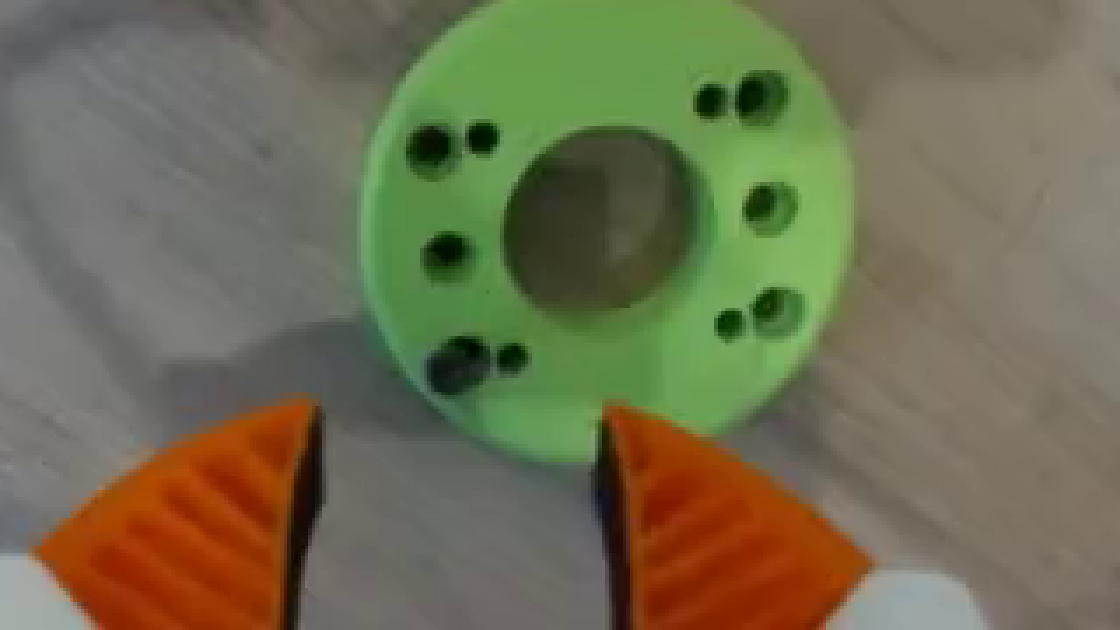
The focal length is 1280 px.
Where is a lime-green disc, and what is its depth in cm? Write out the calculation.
Location: (603, 47)
Opposite edges: (362, 217), (852, 217)
Size in pixels = 852 - 362 = 490 px
Physical size ≈ 8.6 cm
Depth = focal length * physical size / size in pixels = 1280 * 8.6 / 490 = 22.5 cm
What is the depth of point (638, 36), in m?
0.216
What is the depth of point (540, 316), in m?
0.231
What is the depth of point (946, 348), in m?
0.251
